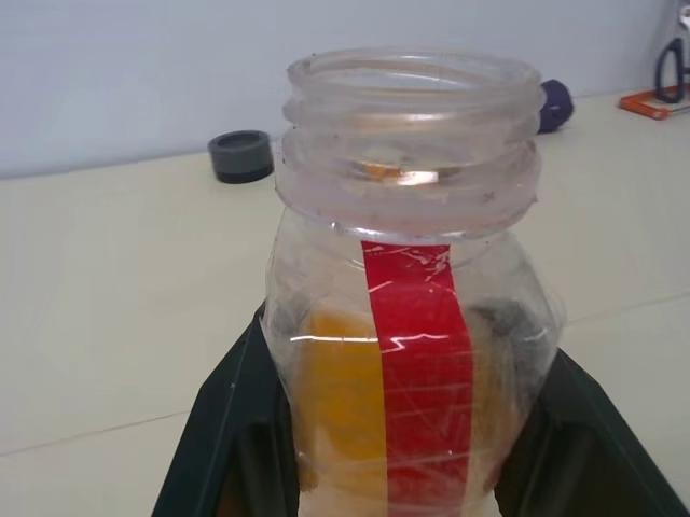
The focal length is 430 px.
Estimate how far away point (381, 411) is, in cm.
6.1
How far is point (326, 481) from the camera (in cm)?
6.8
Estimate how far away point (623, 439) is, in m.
0.06
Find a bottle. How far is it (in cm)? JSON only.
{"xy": [413, 323], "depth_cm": 6.1}
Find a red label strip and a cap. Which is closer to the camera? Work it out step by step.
Red label strip: at (425, 344), depth ≈ 5.9 cm
Cap: at (240, 153), depth ≈ 42.8 cm
Depths: 5.9 < 42.8
Closer to the camera: red label strip
